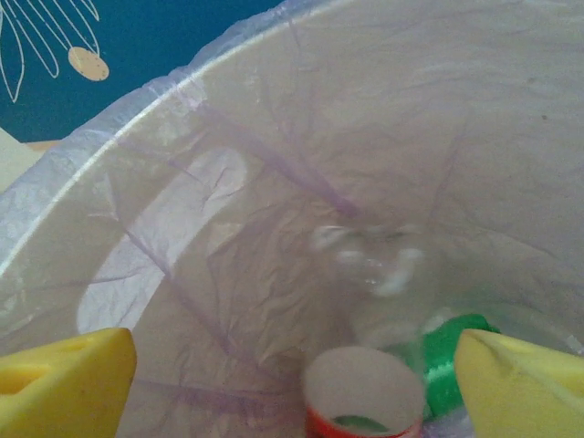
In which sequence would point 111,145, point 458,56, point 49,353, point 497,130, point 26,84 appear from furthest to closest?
point 26,84
point 497,130
point 458,56
point 111,145
point 49,353

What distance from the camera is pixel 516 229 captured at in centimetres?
19.5

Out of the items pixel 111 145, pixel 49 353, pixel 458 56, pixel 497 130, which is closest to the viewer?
pixel 49 353

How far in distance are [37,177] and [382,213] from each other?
6.20 inches

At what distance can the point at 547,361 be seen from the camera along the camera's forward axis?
0.072 meters

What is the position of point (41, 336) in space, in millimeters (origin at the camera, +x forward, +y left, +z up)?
(103, 72, -34)

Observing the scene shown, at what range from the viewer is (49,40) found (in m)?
0.302

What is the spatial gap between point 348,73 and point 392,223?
100 millimetres

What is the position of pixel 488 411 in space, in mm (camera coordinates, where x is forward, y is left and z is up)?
(80, -45, -43)

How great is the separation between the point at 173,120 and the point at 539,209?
17.9 cm

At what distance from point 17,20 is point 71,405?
1.136ft

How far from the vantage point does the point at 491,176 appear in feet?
0.579

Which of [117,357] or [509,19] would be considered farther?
[509,19]

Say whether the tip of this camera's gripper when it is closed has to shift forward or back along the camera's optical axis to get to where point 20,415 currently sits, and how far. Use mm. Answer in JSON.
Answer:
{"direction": "back", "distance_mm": 36}

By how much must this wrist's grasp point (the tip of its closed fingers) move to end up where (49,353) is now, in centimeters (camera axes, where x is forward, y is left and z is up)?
(-1.8, 5.3, 0.5)

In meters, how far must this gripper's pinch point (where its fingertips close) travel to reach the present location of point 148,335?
0.073

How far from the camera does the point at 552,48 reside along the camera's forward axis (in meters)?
0.123

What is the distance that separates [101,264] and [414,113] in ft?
0.441

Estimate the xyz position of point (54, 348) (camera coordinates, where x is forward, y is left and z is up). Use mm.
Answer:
(79, 52, -29)

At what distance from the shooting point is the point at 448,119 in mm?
155

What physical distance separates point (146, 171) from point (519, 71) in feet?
0.457

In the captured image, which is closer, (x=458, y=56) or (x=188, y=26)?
(x=458, y=56)

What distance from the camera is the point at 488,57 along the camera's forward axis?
0.131 metres

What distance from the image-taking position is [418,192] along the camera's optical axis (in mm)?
188

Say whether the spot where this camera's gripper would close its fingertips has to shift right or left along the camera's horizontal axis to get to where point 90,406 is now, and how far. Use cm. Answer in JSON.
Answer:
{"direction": "left", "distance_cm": 4.4}

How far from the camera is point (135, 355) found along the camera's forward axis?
0.317ft

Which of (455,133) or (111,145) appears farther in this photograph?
(455,133)
